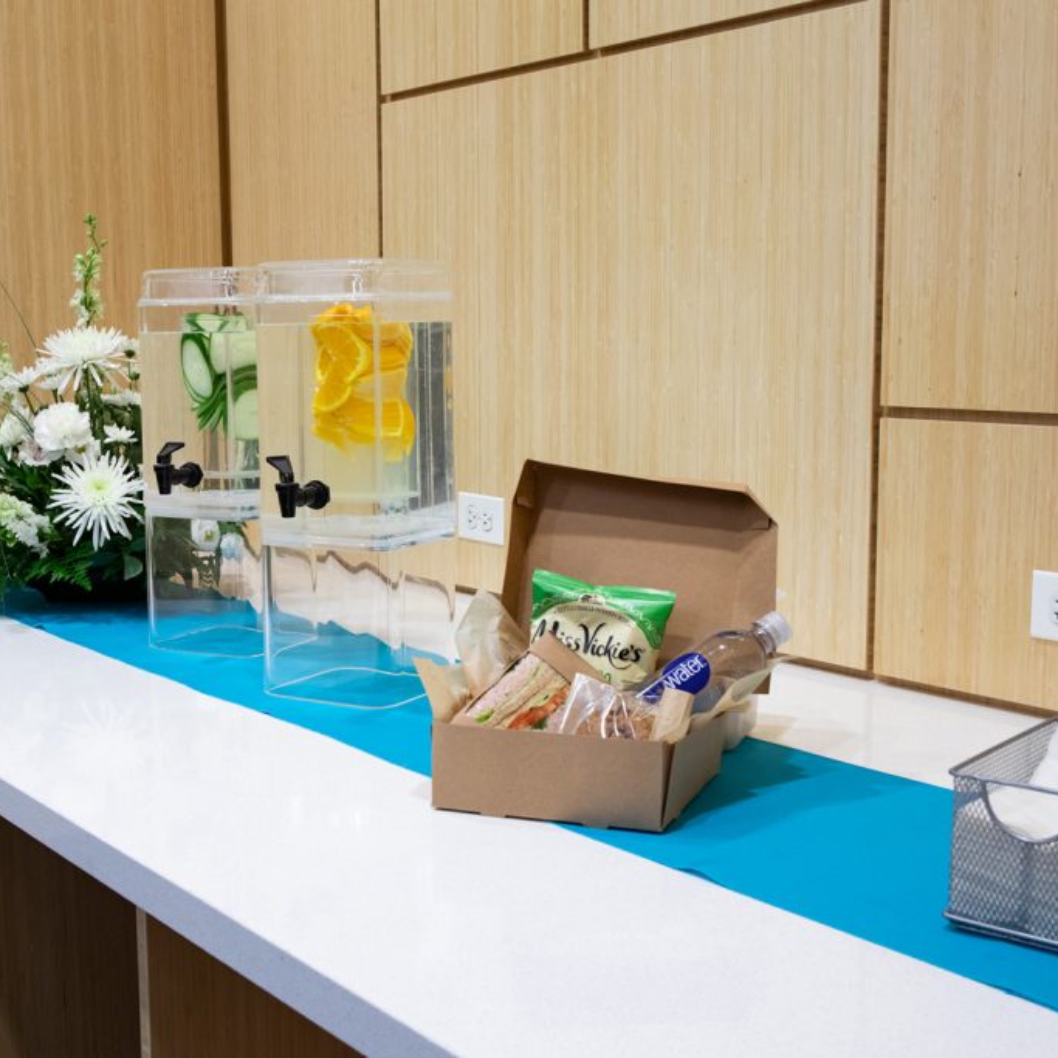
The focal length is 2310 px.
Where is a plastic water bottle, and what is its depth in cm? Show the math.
Location: (721, 662)
Opposite edges: (642, 700), (789, 626)
Span in the image = √((789 - 642)² + (700 - 626)²) = 165 px
True span ≈ 16.2 cm
Depth = focal length · true span / span in the image = 2310 · 16.2 / 165 = 226.8 cm
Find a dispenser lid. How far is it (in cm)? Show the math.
Location: (353, 279)
Opposite edges: (262, 281), (448, 278)
Span in the image = √((448 - 262)² + (281 - 278)²) = 186 px
True span ≈ 19.9 cm
Depth = focal length · true span / span in the image = 2310 · 19.9 / 186 = 247.1 cm
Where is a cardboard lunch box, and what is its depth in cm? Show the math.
Location: (635, 553)
Opposite edges: (536, 817), (685, 484)
Span in the image = √((685 - 536)² + (817 - 484)²) = 365 px
True span ≈ 38.2 cm
Depth = focal length · true span / span in the image = 2310 · 38.2 / 365 = 241.8 cm
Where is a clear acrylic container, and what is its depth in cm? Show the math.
Location: (357, 476)
Opposite edges: (357, 261), (357, 705)
Span in the image = 705 - 261 = 444 px
True span ≈ 48.5 cm
Depth = focal length · true span / span in the image = 2310 · 48.5 / 444 = 252.3 cm
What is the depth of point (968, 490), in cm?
259.6
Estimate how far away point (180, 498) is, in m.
2.799
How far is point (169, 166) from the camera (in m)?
3.721
